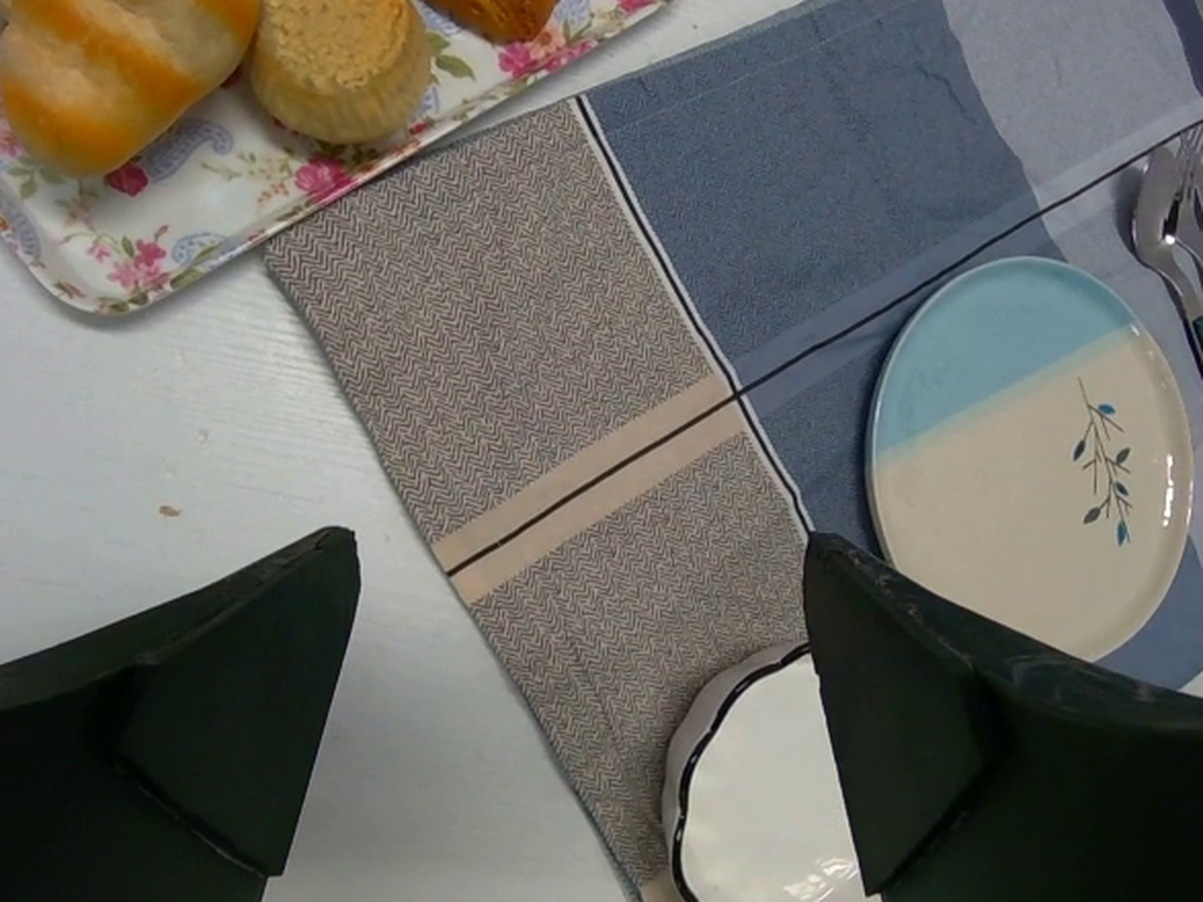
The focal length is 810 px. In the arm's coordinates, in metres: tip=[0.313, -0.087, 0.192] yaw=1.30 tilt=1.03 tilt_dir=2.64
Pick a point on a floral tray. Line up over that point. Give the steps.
Floral tray: at (117, 240)
Where the gripper would land: (433, 545)
Error right in the image ≈ -0.115 m
Error up in the image ≈ 0.107 m
Image right, in the arm's axes = (cos(yaw), sin(yaw)) = (cos(1.30), sin(1.30)) = (0.267, 0.964)
Image up, in the arm's axes = (-sin(yaw), cos(yaw)) = (-0.964, 0.267)
Move = error right * image right + error up * image up = -0.115 * (0.267, 0.964) + 0.107 * (-0.964, 0.267) = (-0.134, -0.082) m
Goal = tip + move = (0.313, -0.087) + (-0.134, -0.082) = (0.179, -0.169) m
Length of the move = sqrt((-0.134)^2 + (-0.082)^2) = 0.157 m
Lined up before moving (within 0.02 m)? 0.157 >= 0.02, so no
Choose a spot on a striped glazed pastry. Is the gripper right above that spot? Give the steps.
Striped glazed pastry: at (113, 46)
Where the gripper would land: (433, 545)
Error right in the image ≈ -0.107 m
Error up in the image ≈ 0.148 m
Image right, in the arm's axes = (cos(yaw), sin(yaw)) = (cos(1.30), sin(1.30)) = (0.267, 0.964)
Image up, in the arm's axes = (-sin(yaw), cos(yaw)) = (-0.964, 0.267)
Move = error right * image right + error up * image up = -0.107 * (0.267, 0.964) + 0.148 * (-0.964, 0.267) = (-0.171, -0.064) m
Goal = tip + move = (0.313, -0.087) + (-0.171, -0.064) = (0.142, -0.151) m
Length of the move = sqrt((-0.171)^2 + (-0.064)^2) = 0.183 m
Lined up (within 0.02 m)? 0.183 >= 0.02, so no
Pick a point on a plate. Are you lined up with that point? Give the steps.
Plate: at (1033, 462)
Where the gripper would land: (433, 545)
Error right in the image ≈ 0.299 m
Error up in the image ≈ 0.042 m
Image right, in the arm's axes = (cos(yaw), sin(yaw)) = (cos(1.30), sin(1.30)) = (0.267, 0.964)
Image up, in the arm's axes = (-sin(yaw), cos(yaw)) = (-0.964, 0.267)
Move = error right * image right + error up * image up = 0.299 * (0.267, 0.964) + 0.042 * (-0.964, 0.267) = (0.039, 0.299) m
Goal = tip + move = (0.313, -0.087) + (0.039, 0.299) = (0.352, 0.212) m
Length of the move = sqrt(0.039^2 + 0.299^2) = 0.302 m
Lined up (within 0.02 m)? 0.302 >= 0.02, so no
